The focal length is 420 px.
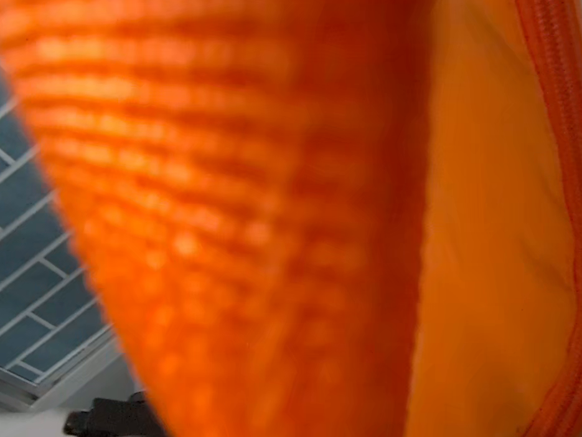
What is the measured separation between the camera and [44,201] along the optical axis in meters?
0.449

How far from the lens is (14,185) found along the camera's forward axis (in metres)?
0.432

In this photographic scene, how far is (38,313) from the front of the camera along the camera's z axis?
51.0 centimetres

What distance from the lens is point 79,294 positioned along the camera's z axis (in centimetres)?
51.6

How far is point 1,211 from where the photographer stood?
44.0 cm

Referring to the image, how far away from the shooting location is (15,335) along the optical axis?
1.685 feet

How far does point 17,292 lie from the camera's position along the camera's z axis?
48.9 cm

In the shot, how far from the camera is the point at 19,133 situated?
1.348ft
